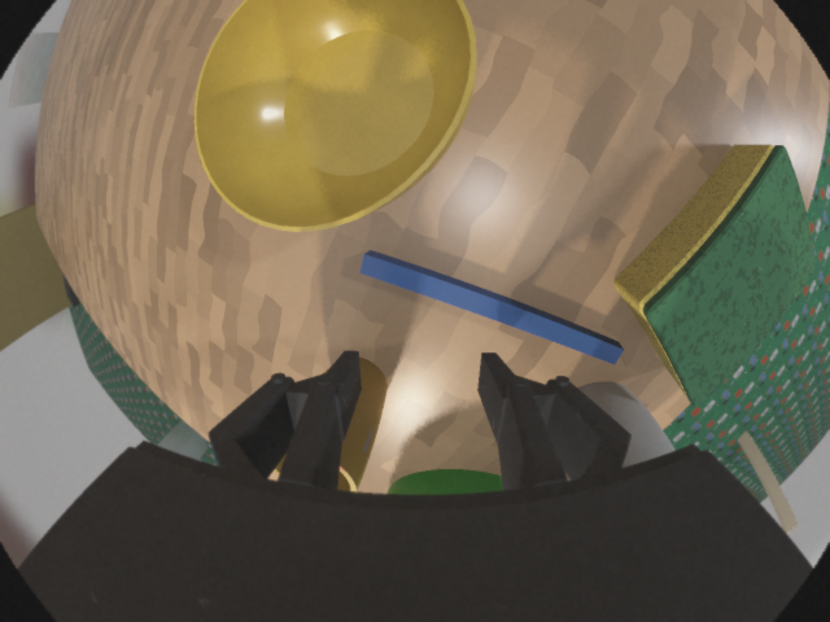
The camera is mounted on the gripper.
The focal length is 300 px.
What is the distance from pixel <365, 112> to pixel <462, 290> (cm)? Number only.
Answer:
8.4
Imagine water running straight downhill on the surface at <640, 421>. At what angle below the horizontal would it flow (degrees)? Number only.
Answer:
84
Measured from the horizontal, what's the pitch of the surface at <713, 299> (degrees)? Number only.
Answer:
0
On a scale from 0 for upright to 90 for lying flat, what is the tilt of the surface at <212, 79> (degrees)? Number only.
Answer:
2
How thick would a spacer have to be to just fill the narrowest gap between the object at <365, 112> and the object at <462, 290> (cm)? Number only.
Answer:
2.4
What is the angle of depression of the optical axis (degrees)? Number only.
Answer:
62
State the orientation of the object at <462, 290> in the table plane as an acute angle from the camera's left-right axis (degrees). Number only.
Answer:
16
